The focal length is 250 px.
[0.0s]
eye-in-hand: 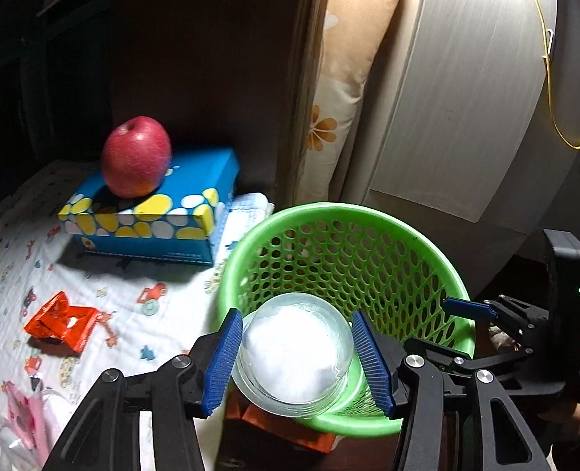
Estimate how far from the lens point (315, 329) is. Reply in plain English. From the viewpoint of this photo, point (315, 329) is 135 mm away.
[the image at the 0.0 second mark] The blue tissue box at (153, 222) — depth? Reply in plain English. From the lens, the blue tissue box at (153, 222) is about 231 mm away.
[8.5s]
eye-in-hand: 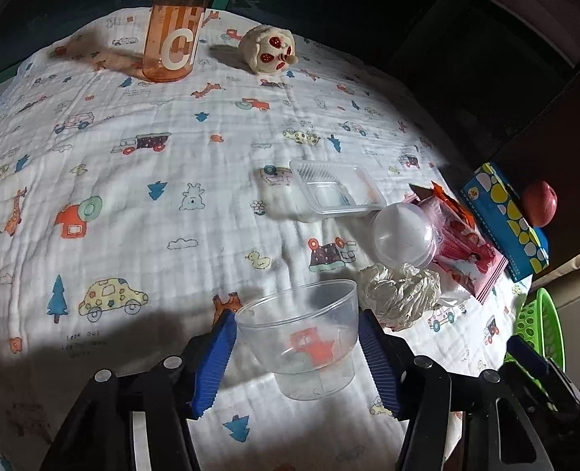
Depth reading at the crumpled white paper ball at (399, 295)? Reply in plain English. The distance from the camera to the crumpled white paper ball at (399, 295) is 153 mm.
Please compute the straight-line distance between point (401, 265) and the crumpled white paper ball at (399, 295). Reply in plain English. The segment joining point (401, 265) and the crumpled white paper ball at (399, 295) has a length of 37 mm.
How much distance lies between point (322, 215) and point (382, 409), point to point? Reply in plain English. Point (322, 215) and point (382, 409) are 169 mm apart.
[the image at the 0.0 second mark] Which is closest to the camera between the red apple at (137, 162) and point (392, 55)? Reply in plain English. The nearer to the camera, of the red apple at (137, 162) and point (392, 55), is the red apple at (137, 162).
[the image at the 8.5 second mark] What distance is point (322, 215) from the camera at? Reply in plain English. In camera coordinates, point (322, 215) has a depth of 217 mm.
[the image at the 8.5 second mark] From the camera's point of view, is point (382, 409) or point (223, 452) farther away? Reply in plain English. Of point (223, 452) and point (382, 409), the more distant from the viewpoint is point (382, 409).
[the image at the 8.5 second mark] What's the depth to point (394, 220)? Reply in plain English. The range from the camera to point (394, 220) is 197 mm.
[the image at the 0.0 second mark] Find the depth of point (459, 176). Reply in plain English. The range from the camera to point (459, 176) is 525 mm.
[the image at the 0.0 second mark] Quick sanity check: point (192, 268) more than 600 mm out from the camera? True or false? False.
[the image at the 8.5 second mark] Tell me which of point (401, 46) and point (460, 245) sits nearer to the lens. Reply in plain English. Between point (401, 46) and point (460, 245), the one closer to the camera is point (460, 245).
